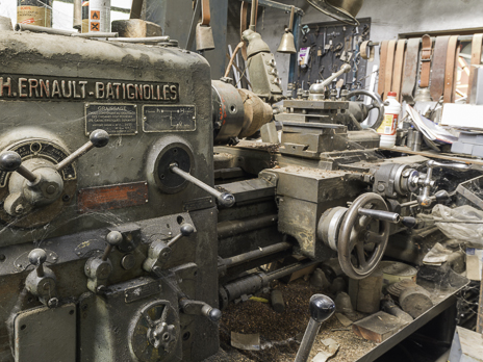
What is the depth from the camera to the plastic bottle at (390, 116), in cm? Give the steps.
Opposite edges: (393, 91), (384, 148)
Actual span across the view ~ 37.6 cm
Span in the image = sqrt((393 - 384)**2 + (148 - 91)**2) = 58 px
Focal length ~ 470 px
Depth = focal length * actual span / span in the image = 470 * 37.6 / 58 = 304.7 cm
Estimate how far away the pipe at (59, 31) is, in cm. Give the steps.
Opposite edges: (15, 26), (117, 37)
Actual span across the view ~ 23.5 cm
Span in the image = sqrt((117 - 15)**2 + (37 - 26)**2) = 103 px
Depth = focal length * actual span / span in the image = 470 * 23.5 / 103 = 107.2 cm
